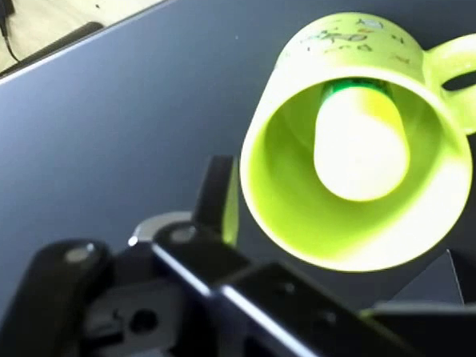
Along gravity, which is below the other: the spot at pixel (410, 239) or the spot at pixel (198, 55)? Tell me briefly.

The spot at pixel (198, 55) is lower.

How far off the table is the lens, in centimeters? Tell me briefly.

The camera is at 29.4 cm.

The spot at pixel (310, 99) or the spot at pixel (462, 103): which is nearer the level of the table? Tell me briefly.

The spot at pixel (310, 99) is lower.

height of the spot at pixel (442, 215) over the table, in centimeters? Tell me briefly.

Its height is 9.5 cm.

